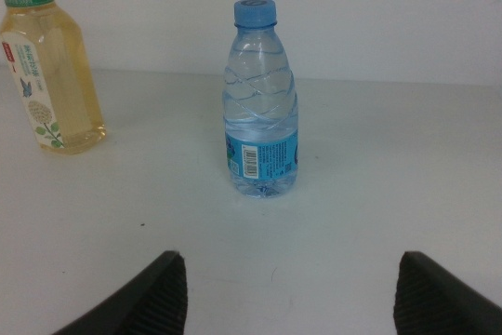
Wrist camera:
The yellow bottle - right of the hand or not? Answer yes or no.
Answer:
No
Tell me how much farther the gripper must advance to line up with the yellow bottle. No need to be exact.
Answer:
About 32 cm, forward only.
